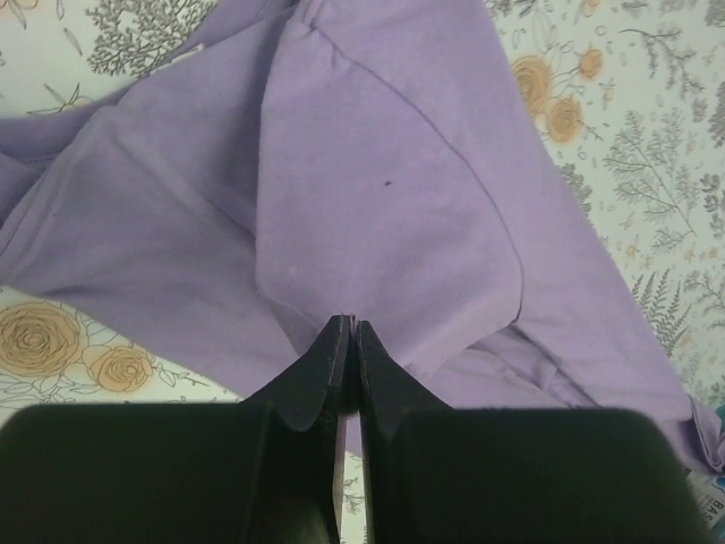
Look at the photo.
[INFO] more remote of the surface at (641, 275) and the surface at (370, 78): surface at (641, 275)
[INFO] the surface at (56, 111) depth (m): 0.18
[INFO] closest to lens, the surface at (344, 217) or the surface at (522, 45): surface at (344, 217)
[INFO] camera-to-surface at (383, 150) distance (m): 0.23
